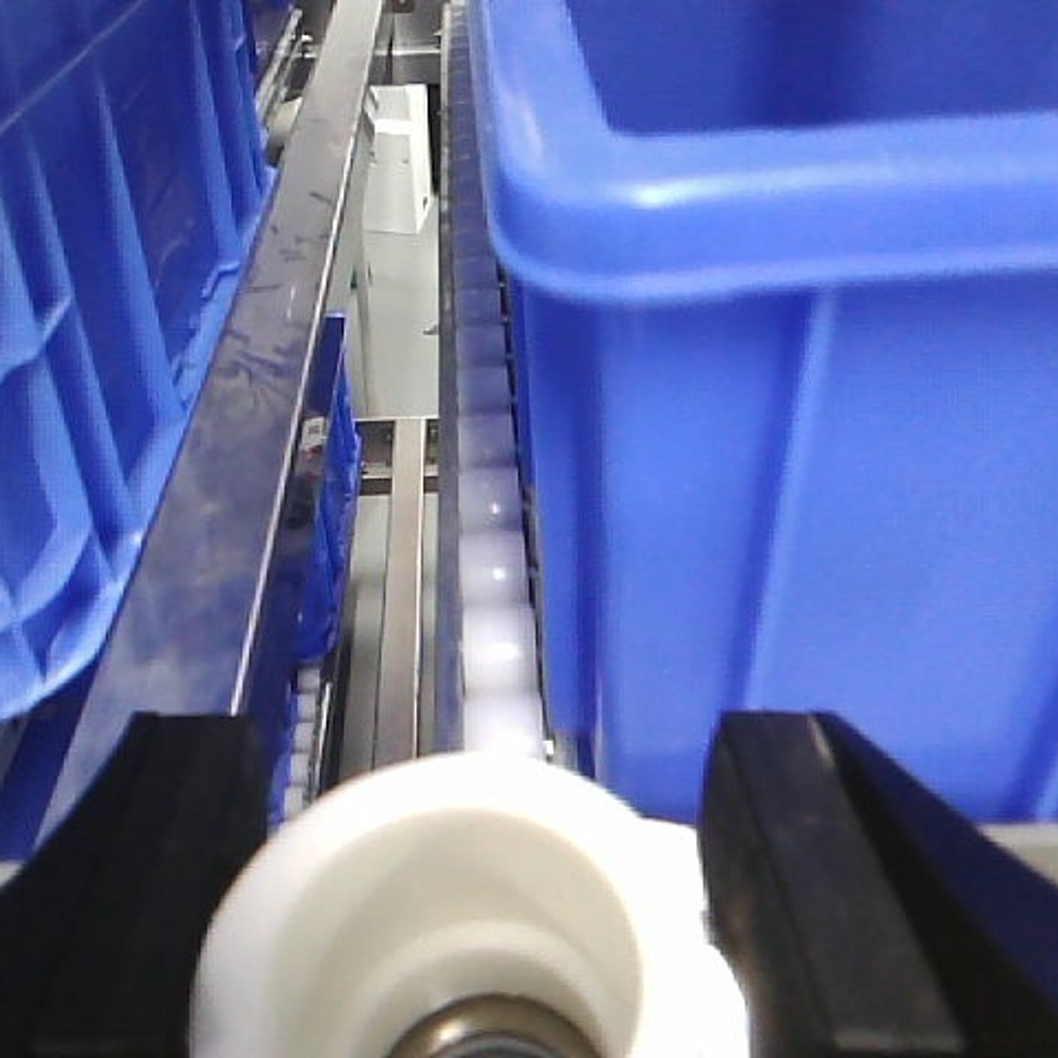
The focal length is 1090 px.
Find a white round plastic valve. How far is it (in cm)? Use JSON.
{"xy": [461, 876], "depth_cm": 11.2}
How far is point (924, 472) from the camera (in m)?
0.190
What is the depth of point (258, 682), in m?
0.290
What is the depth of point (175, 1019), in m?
0.074
